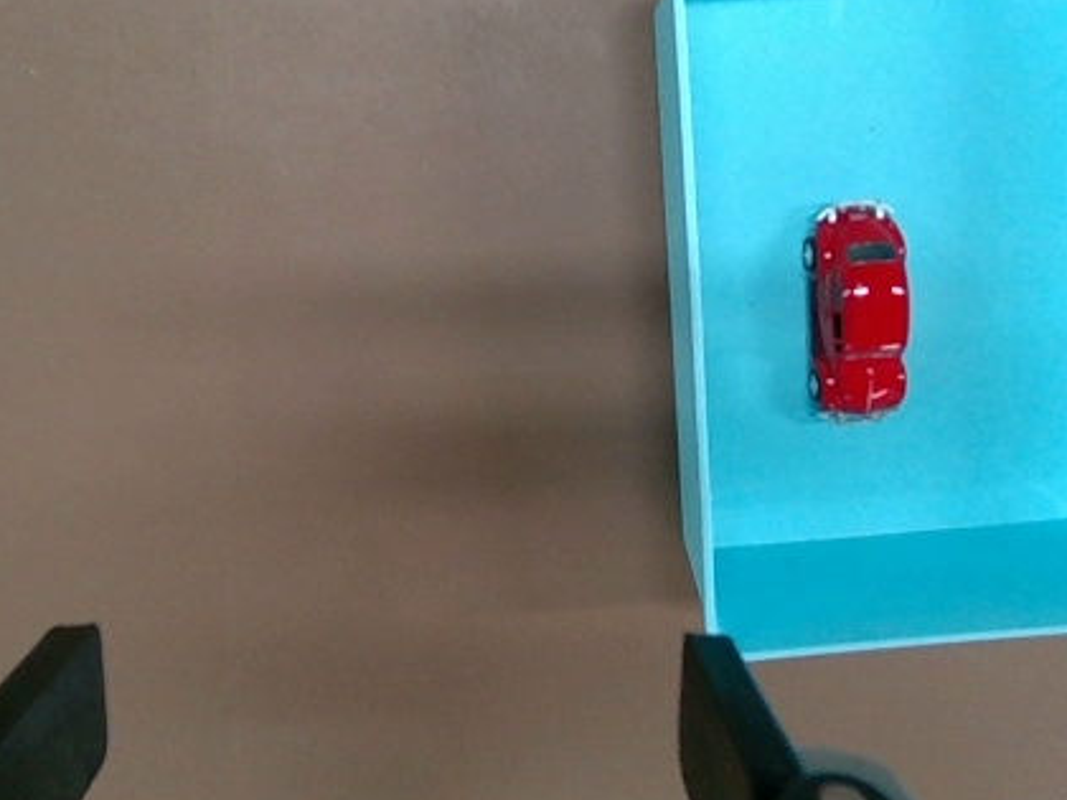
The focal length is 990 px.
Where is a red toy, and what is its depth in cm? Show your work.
Location: (857, 245)
Endpoints: (853, 204), (862, 417)
Size in the image = sqrt((862 - 853)**2 + (417 - 204)**2) = 213 px
Actual size ~ 10.9 cm
Depth = focal length * actual size / size in the image = 990 * 10.9 / 213 = 50.7 cm
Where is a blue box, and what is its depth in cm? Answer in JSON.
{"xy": [1032, 80], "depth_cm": 50.0}
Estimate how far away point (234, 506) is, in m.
0.54
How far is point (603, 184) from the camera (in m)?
0.51
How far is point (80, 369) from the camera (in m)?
0.53
